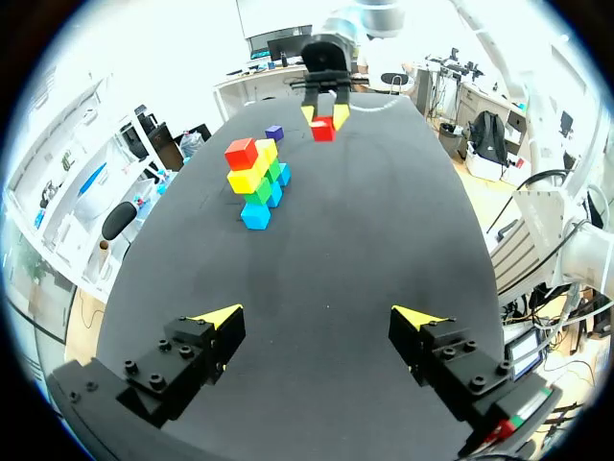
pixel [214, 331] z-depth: 7.0 cm
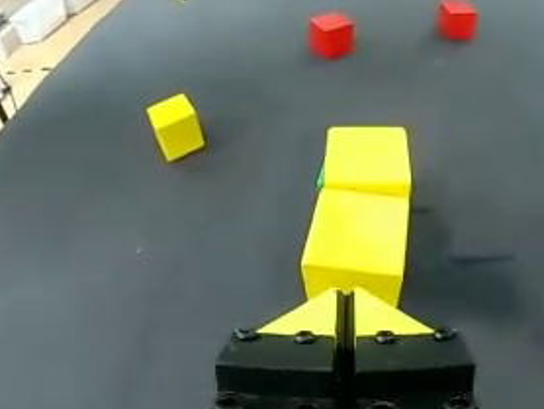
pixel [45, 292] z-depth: 23.0 cm
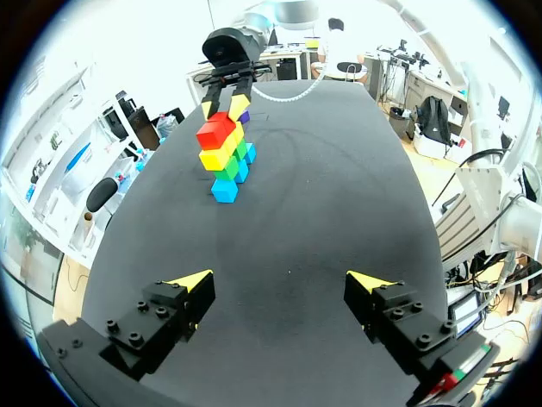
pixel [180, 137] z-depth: 48.9 cm
